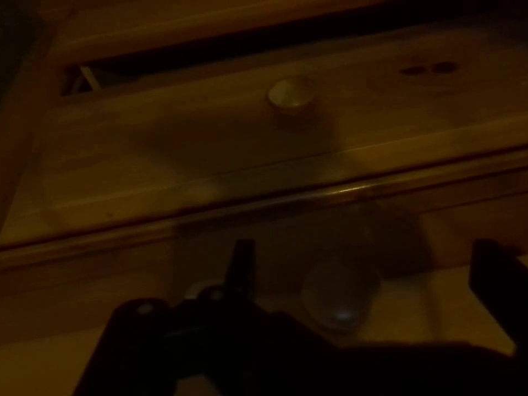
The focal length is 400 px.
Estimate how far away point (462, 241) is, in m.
0.252
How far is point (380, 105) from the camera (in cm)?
35.5
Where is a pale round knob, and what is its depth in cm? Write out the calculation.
Location: (293, 91)
Opposite edges: (268, 92), (315, 92)
Span in the image = 315 − 268 = 47 px
Actual span ≈ 4.4 cm
Depth = focal length × actual span ÷ span in the image = 400 × 4.4 ÷ 47 = 37.4 cm
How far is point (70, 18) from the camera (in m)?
0.489
